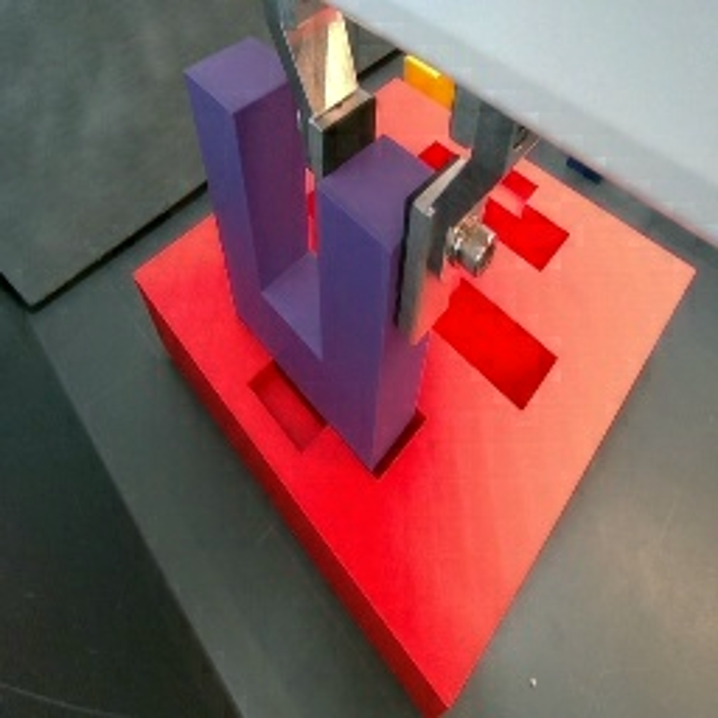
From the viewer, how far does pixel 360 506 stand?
0.615ft

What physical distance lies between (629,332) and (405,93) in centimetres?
20.6

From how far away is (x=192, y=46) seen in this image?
357 millimetres

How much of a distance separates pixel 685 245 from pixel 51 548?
42.6 cm

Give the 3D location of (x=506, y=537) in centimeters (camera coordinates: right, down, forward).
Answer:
(6.4, 5.4, 18.0)

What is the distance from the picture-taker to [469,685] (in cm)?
20.3

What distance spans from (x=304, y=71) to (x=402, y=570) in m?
0.139

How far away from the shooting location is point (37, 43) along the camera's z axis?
30.5 centimetres

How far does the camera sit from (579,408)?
0.679 ft

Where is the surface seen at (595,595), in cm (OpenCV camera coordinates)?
(12.4, 8.8, 21.9)

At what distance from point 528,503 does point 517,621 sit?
0.058 meters

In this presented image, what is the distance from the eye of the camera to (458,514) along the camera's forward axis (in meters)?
0.185

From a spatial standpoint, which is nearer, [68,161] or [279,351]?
[279,351]

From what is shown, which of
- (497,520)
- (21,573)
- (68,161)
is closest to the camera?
(21,573)

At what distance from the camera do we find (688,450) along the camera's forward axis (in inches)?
10.03

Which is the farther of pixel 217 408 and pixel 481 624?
pixel 217 408

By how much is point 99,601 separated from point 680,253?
405mm

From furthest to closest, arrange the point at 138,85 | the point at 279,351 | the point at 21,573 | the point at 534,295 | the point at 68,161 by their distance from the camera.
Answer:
the point at 138,85
the point at 68,161
the point at 534,295
the point at 279,351
the point at 21,573

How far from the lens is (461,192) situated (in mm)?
115

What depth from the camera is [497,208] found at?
0.296 metres

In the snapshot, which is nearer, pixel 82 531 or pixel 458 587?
pixel 458 587

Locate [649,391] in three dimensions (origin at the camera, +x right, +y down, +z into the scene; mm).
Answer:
(188, 14, 274)

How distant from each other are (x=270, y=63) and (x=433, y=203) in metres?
0.096
